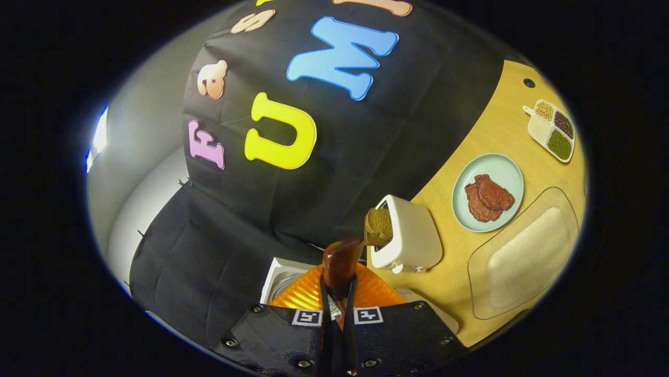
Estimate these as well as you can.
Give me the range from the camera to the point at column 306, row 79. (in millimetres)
420

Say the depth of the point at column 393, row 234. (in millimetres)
352

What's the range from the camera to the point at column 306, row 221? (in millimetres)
814

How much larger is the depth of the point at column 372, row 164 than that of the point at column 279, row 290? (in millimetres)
287

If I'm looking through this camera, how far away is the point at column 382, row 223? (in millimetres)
397

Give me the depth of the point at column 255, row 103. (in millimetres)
496

